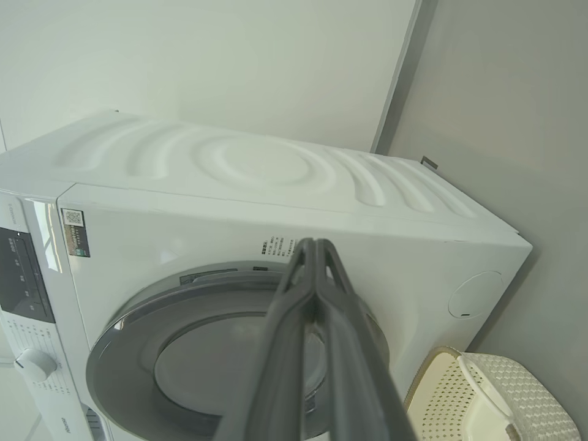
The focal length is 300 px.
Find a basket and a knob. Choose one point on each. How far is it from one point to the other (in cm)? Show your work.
Basket: at (493, 405), depth ≈ 40.3 cm
Knob: at (33, 363), depth ≈ 41.3 cm
Difference in the image plane ≈ 64.5 cm
Depth difference = 41.3 - 40.3 = 1.0 cm
Total distance = √(difference in the image plane² + depth difference²) = √(64.5² + 1.0²) = 64.5 cm
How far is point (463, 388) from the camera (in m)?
0.529
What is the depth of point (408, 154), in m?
0.874
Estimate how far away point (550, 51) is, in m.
0.494
